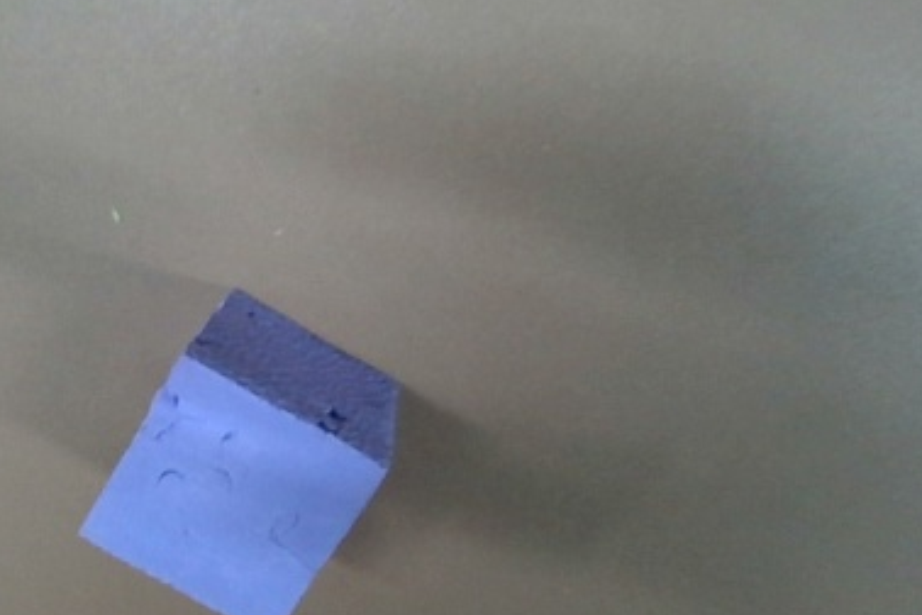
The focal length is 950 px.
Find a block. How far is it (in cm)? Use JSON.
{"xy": [259, 457], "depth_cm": 23.7}
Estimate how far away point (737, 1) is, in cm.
25.1
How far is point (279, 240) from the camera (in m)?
0.281
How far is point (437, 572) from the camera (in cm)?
30.8
